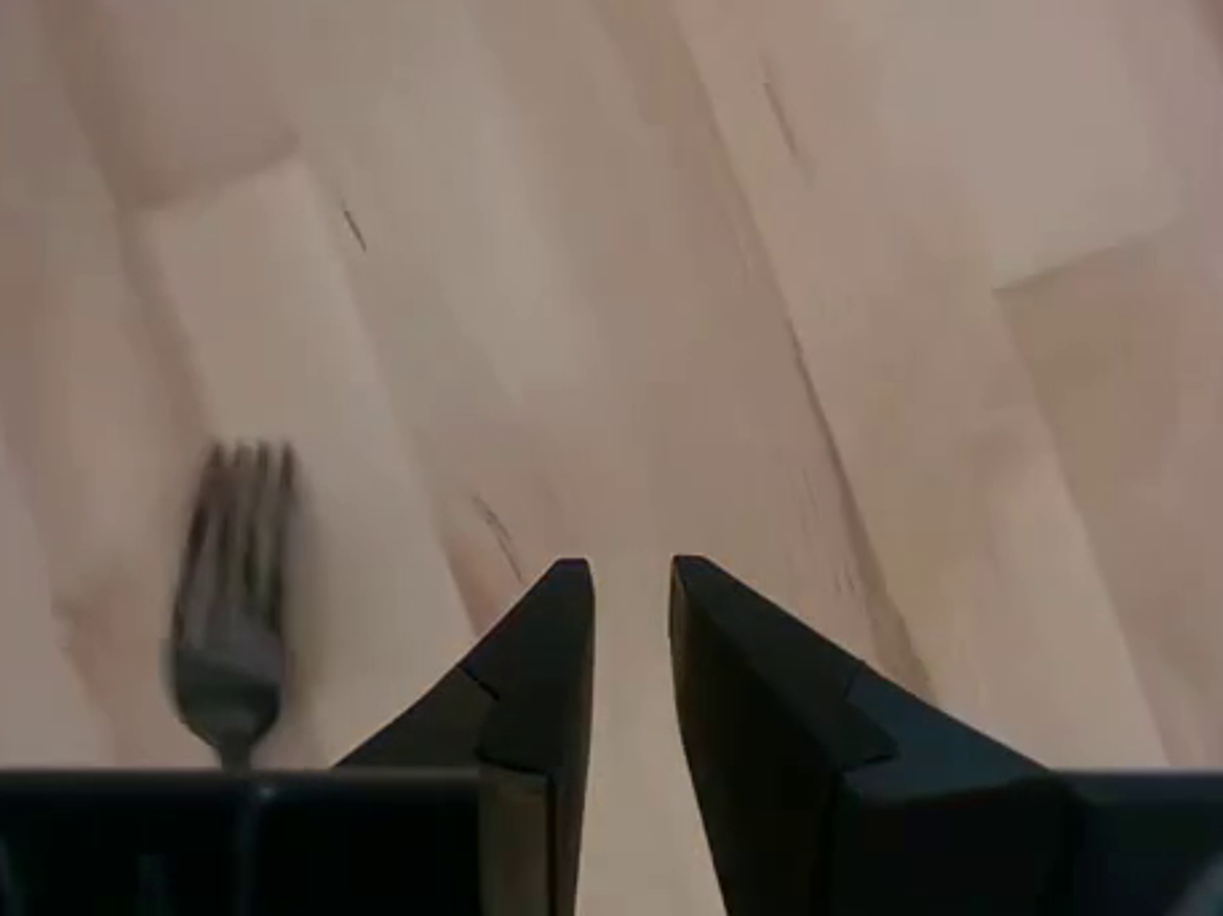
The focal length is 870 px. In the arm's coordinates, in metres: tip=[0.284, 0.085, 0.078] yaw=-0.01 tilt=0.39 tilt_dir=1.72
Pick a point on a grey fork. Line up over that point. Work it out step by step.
Grey fork: pixel (233, 596)
Spot straight below the gripper: (629, 531)
Offset right in the picture ≈ -0.089 m
Offset up in the picture ≈ -0.014 m
Picture right, in the arm's axes = (cos(yaw), sin(yaw)) = (cos(-0.01), sin(-0.01)) = (1.000, -0.010)
Picture up, in the arm's axes = (-sin(yaw), cos(yaw)) = (0.010, 1.000)
Move = offset right × picture right + offset up × picture up = -0.089 × (1.000, -0.010) + (-0.014) × (0.010, 1.000) = (-0.089, -0.013) m
Goal = tip + move = (0.284, 0.085) + (-0.089, -0.013) = (0.195, 0.072) m
Distance to move = √((-0.089)² + (-0.013)²) = 0.090 m
Already lined up (within 0.02 m)? 0.090 ≥ 0.02, so no
